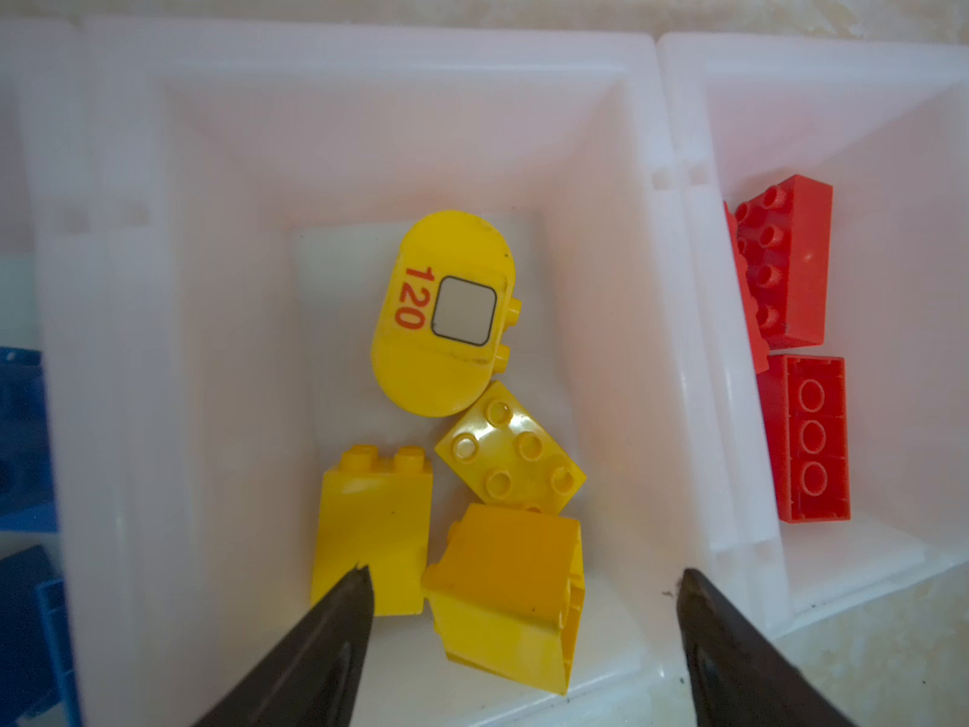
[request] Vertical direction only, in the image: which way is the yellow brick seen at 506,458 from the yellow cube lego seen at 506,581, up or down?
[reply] up
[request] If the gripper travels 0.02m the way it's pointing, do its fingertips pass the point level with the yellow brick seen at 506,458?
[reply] no
